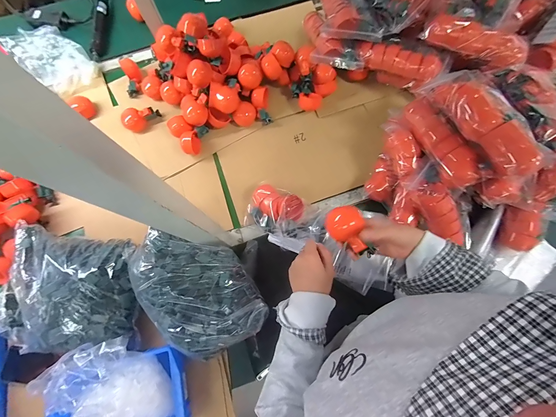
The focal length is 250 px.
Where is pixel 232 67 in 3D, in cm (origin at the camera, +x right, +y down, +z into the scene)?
(-11.9, -36.6, 65.9)

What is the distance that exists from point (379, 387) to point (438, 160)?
45.9 cm

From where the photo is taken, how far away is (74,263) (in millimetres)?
528

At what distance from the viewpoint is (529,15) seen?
0.633m

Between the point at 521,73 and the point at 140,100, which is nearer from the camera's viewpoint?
the point at 521,73

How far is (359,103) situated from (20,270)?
92.1 cm

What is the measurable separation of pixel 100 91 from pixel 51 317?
2.091 ft

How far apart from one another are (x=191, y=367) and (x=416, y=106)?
79.7 centimetres

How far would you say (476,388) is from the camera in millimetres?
198

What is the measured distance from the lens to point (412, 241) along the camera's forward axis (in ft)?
1.377

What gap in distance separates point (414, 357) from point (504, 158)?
41.0cm

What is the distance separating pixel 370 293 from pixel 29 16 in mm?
1335

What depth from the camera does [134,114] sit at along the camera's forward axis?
0.707 meters

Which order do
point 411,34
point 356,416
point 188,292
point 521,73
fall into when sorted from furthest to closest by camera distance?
point 411,34
point 521,73
point 188,292
point 356,416

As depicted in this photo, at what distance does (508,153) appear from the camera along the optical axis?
1.482 feet

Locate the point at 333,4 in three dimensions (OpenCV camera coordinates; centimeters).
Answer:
(14.8, -54.7, 68.1)

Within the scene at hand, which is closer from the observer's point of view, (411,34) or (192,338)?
(192,338)

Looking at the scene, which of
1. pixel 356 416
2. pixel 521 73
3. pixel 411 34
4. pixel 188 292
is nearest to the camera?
pixel 356 416

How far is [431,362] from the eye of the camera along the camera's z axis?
233mm

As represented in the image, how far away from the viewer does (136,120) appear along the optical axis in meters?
0.708

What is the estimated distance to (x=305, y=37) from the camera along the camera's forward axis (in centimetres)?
74.7

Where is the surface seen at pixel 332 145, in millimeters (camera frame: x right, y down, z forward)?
(151, -175, 708)

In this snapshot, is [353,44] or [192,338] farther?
[353,44]
